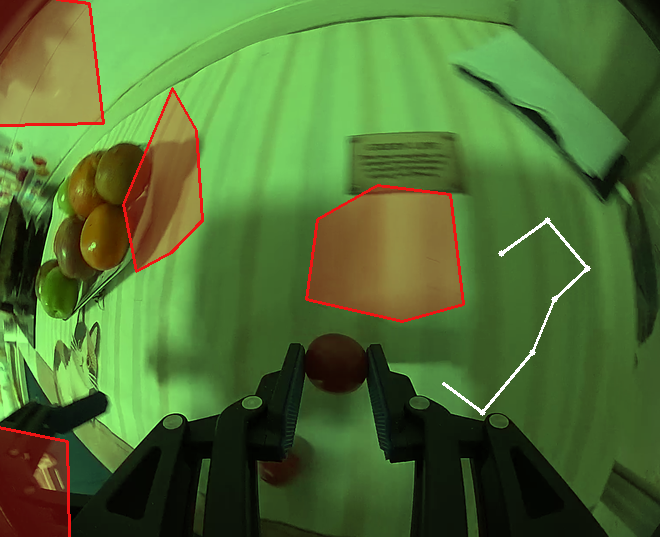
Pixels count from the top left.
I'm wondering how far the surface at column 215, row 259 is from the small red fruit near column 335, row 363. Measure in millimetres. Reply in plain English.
Around 121 millimetres.
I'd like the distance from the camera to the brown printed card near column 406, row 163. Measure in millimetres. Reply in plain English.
Approximately 153 millimetres.
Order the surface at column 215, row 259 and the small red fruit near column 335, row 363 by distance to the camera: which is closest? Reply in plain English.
The small red fruit near column 335, row 363, it seems.
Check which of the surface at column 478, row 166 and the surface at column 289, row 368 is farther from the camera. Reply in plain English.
The surface at column 478, row 166 sits farther back.
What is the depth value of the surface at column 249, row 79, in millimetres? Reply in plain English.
It's 222 millimetres away.
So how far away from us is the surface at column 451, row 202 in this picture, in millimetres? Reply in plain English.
140 millimetres or so.
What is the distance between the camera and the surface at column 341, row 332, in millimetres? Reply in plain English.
It's roughly 142 millimetres from the lens.
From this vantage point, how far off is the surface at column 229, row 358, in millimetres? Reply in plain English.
Maybe 157 millimetres.
